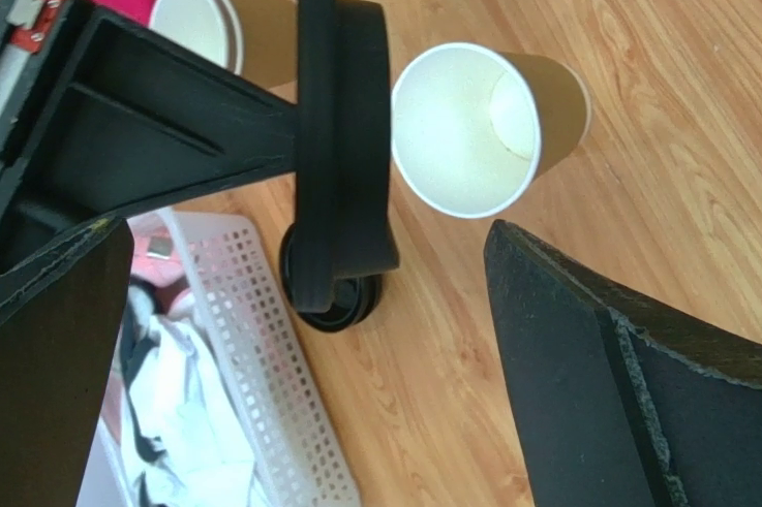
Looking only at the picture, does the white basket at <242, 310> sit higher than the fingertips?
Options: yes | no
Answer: no
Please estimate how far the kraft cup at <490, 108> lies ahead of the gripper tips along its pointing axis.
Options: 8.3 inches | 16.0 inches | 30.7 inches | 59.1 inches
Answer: 8.3 inches
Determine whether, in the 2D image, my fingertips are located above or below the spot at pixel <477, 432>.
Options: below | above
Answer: above
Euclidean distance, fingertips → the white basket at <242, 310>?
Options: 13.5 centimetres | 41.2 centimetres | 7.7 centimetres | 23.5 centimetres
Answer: 41.2 centimetres
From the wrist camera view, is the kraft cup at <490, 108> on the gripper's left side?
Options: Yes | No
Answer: No
